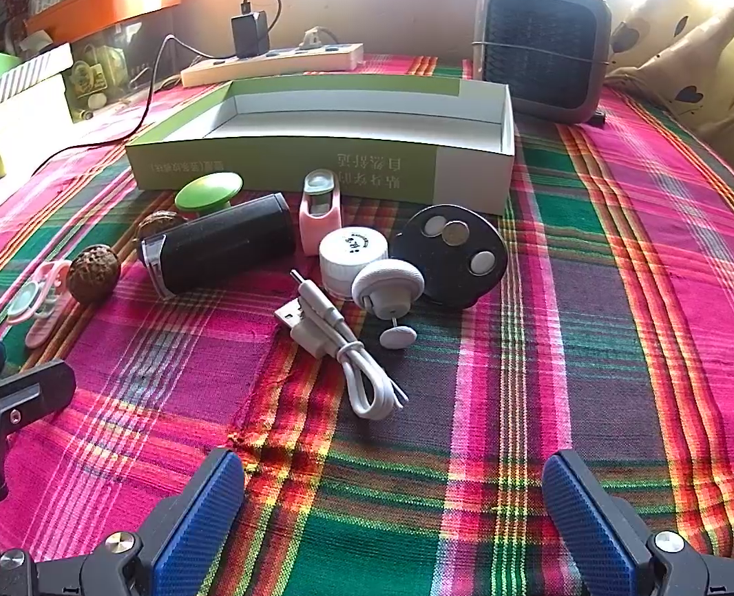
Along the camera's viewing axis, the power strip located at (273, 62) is 49 centimeters out.
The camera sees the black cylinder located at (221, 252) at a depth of 17 centimeters.
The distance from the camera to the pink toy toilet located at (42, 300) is 16 centimeters.
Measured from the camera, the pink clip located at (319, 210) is 19 centimeters away.
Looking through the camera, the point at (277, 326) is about 16 centimeters away.
